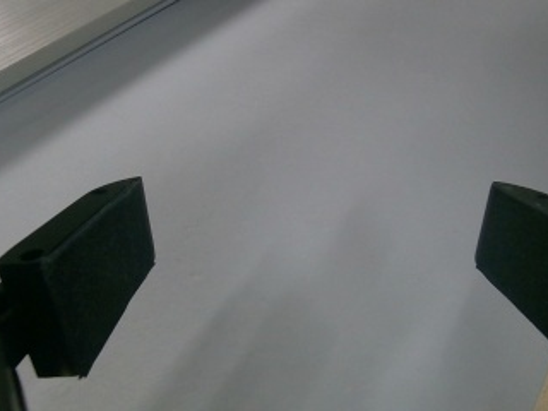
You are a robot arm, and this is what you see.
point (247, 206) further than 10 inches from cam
No.
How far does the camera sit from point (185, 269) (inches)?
Approximately 5.8 inches.
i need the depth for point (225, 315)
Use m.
Approximately 0.137 metres.
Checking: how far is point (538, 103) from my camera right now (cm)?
Approximately 19.9 centimetres.
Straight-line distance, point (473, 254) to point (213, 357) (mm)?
Approximately 110 millimetres.
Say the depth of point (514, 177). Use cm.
Approximately 17.2 centimetres.
